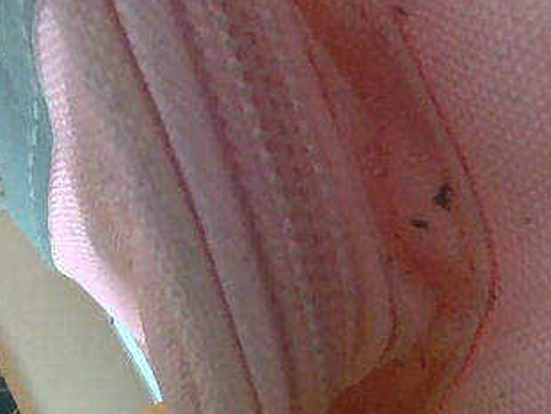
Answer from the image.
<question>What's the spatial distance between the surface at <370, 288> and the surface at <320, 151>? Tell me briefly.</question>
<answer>I get 1.4 cm.</answer>
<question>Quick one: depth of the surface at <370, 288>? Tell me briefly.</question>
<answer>The camera is 6.7 cm from the surface at <370, 288>.</answer>
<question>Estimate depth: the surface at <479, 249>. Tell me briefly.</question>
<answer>I'd estimate 6.8 cm.</answer>
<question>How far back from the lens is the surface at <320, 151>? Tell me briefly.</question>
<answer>Around 6.4 cm.</answer>
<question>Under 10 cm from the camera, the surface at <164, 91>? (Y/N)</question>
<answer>Y.</answer>
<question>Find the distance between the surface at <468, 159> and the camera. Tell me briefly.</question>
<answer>Looks like 6.5 cm.</answer>
